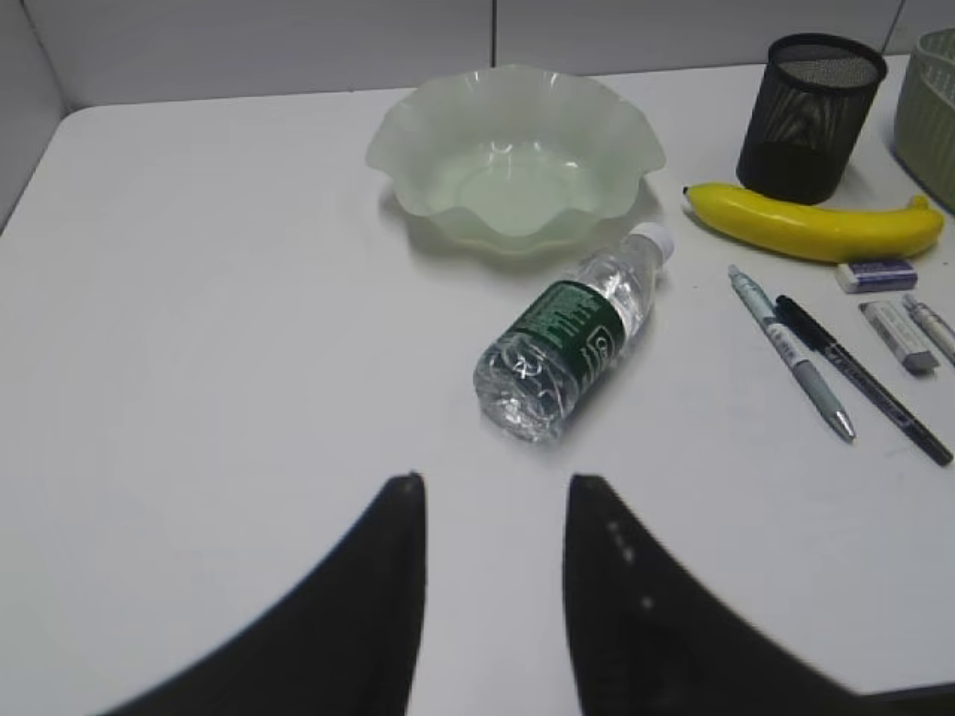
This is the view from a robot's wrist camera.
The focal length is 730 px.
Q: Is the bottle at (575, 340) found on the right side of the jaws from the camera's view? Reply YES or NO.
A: YES
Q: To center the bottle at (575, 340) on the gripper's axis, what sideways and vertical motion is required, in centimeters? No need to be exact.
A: right: 5 / down: 8
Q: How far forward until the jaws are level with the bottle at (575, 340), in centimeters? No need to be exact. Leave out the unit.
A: 28
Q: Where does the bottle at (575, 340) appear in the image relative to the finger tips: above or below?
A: above
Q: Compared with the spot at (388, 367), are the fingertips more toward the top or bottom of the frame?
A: bottom
